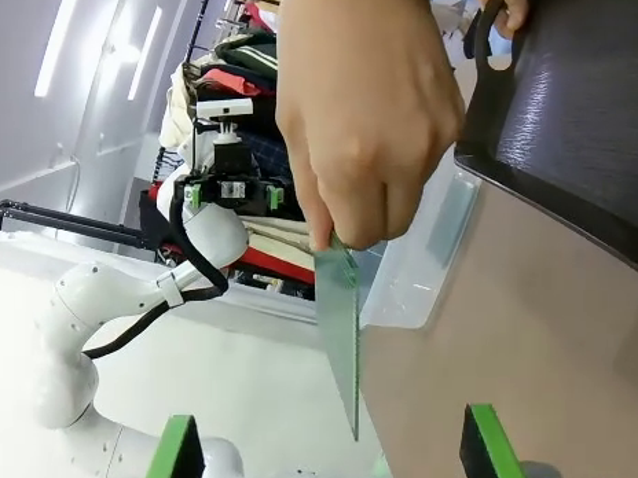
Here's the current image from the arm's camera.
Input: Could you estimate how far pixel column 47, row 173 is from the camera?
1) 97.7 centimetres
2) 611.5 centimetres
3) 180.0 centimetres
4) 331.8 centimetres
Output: 4) 331.8 centimetres
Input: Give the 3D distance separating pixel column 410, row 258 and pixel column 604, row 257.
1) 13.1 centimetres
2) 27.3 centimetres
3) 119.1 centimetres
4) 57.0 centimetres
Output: 2) 27.3 centimetres
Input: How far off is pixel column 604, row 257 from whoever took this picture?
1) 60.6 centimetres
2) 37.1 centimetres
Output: 2) 37.1 centimetres
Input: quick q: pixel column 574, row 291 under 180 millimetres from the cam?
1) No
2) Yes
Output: 1) No
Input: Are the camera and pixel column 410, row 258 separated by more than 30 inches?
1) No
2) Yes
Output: 1) No
